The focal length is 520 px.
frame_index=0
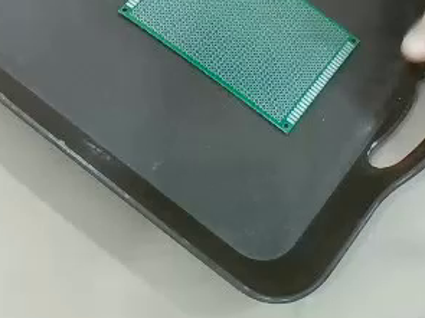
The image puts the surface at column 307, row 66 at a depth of thirty centimetres.
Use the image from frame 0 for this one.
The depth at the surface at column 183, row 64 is twenty-nine centimetres.
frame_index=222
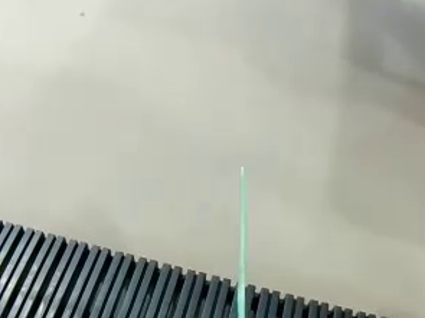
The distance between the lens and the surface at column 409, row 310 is thirty-three centimetres.
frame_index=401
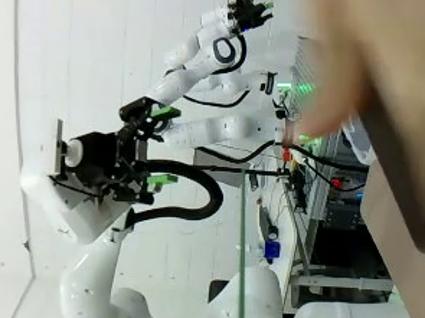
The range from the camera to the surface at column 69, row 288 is one hundred centimetres.
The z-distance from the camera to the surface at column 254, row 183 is three hundred twenty-three centimetres.
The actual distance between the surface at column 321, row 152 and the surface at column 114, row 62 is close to one hundred sixty-eight centimetres.
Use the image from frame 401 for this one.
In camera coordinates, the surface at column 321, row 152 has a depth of one hundred ninety-five centimetres.
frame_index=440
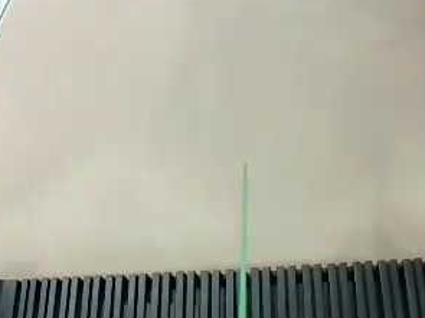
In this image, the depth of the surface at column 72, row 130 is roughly forty-three centimetres.
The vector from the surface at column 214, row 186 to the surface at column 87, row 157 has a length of eleven centimetres.
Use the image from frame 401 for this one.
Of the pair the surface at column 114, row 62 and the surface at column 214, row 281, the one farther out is the surface at column 214, row 281.
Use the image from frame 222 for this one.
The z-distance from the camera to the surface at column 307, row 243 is thirty-six centimetres.
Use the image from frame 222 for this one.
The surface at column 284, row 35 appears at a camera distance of fifty-six centimetres.
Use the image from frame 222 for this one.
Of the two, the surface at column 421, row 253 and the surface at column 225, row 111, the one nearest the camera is the surface at column 421, row 253.
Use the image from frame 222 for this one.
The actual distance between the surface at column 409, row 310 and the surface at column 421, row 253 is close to five centimetres.
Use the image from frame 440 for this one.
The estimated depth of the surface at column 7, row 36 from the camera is fifty-one centimetres.
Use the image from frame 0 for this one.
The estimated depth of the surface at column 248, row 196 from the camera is twenty-seven centimetres.
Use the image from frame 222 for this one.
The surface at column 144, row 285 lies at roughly thirty-one centimetres from the camera.
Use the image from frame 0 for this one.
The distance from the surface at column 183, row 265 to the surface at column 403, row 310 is thirteen centimetres.
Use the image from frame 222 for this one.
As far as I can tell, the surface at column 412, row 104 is fifty centimetres from the camera.
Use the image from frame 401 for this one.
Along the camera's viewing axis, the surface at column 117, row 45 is three hundred ten centimetres out.
